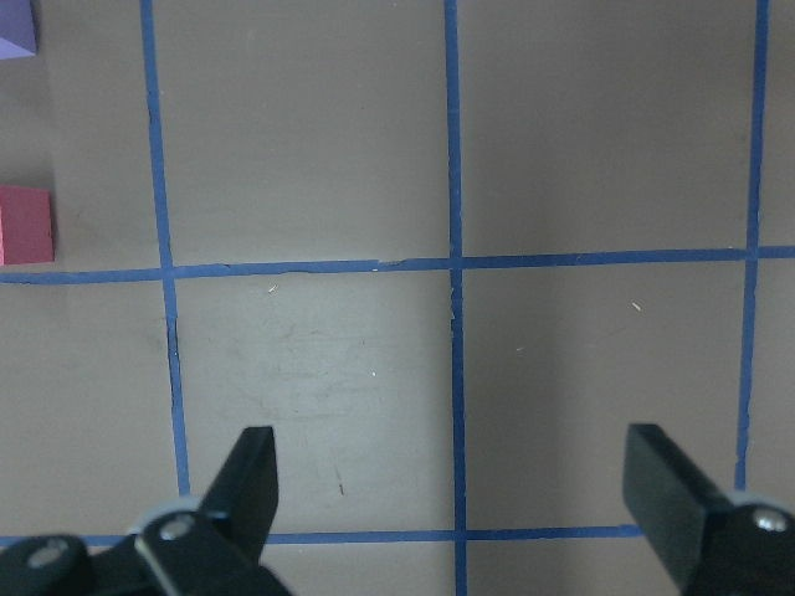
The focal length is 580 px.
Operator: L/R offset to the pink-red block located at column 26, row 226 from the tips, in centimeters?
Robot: Close to 31.7 cm left.
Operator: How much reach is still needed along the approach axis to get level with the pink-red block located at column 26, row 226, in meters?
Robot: 0.300 m in the pointing direction.
